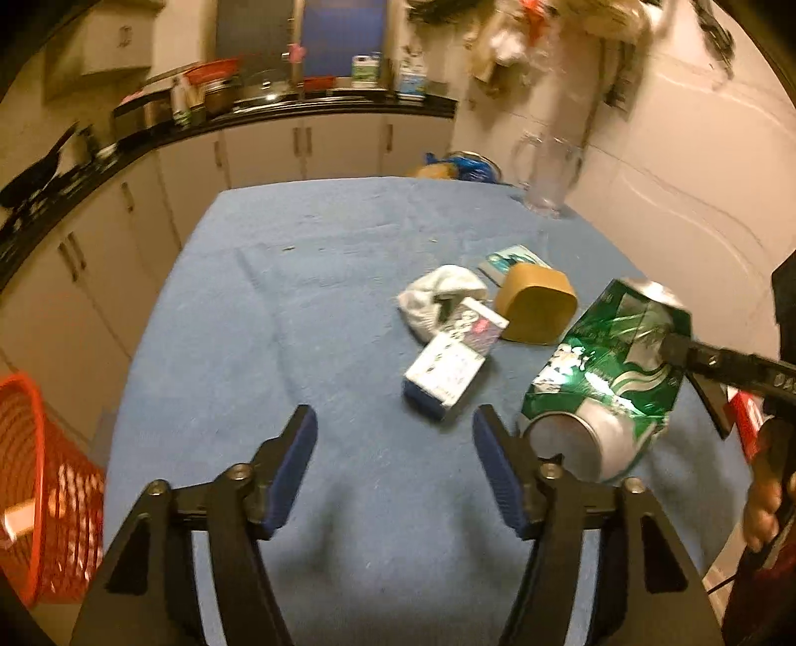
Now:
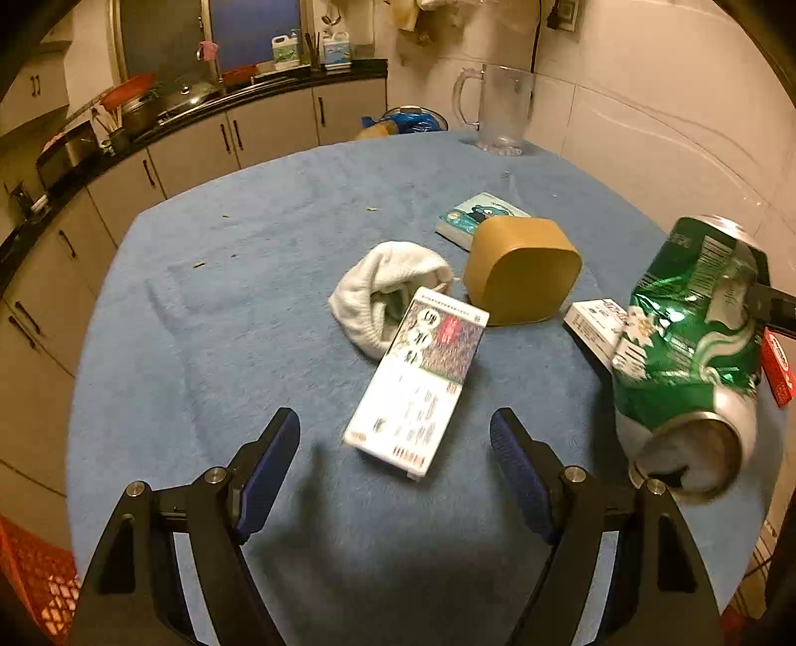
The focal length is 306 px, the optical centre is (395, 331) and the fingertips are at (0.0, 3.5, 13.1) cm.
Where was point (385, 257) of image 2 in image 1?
[448, 274]
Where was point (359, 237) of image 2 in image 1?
[421, 259]
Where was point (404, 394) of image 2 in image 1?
[448, 356]
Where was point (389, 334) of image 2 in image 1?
[438, 326]
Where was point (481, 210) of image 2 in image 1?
[515, 258]
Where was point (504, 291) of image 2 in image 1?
[519, 316]
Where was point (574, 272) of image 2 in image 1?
[570, 311]
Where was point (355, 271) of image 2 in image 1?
[426, 278]
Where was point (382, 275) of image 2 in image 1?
[443, 285]
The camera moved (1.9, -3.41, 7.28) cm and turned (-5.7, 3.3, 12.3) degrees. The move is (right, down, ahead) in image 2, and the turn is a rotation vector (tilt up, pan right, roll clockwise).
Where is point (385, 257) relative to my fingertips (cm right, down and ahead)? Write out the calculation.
In image 1: (448, 274)
Lens distortion: small
Without the rotation = (448, 274) rotated by (5.7, -3.3, -12.3) degrees = (414, 234)
Parallax in x = 414 − 385 = 29 px
Pixels from centre = 414 − 395 = 19 px
Depth = (focal length × move right − pixels from centre × move ahead) ÷ parallax = (306 × 1.9 − 19 × 7.28) ÷ 29 = (581.4 − 138.32) ÷ 29 = 443.08 ÷ 29 = 15.3 cm
Right of the camera = (x − centre x) × depth ÷ focal length = (385 − 395) × 15.3 ÷ 306 = -0.5 cm
Down from the camera = (y − centre y) × depth ÷ focal length = (257 − 331) × 15.3 ÷ 306 = -3.7 cm
From the fingertips = (right, down, depth) − fingertips = (-0.5, -3.7, 15.3) − (0.0, 3.5, 13.1) = (-0.5, -7.2, 2.2) cm
Between the fingers? no
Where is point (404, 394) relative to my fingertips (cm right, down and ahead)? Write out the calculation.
In image 1: (448, 356)
Lens distortion: small
Without the rotation = (448, 356) rotated by (5.7, -3.3, -12.3) degrees = (431, 316)
Parallax in y = 316 − 394 = -78 px
Pixels from centre = 316 − 331 = -15 px
Depth = (focal length × move down − pixels from centre × move ahead) ÷ parallax = (306 × (-3.41) − (-15) × 7.28) ÷ (-78) = (-1043.46 − (-109.2)) ÷ (-78) = -934.26 ÷ (-78) = 12.0 cm
Right of the camera = (x − centre x) × depth ÷ focal length = (404 − 395) × 12.0 ÷ 306 = 0.4 cm
Down from the camera = (y − centre y) × depth ÷ focal length = (394 − 331) × 12.0 ÷ 306 = 2.5 cm
From the fingertips = (right, down, depth) − fingertips = (0.4, 2.5, 12.0) − (0.0, 3.5, 13.1) = (0.4, -1.0, -1.1) cm
Between the fingers? maybe
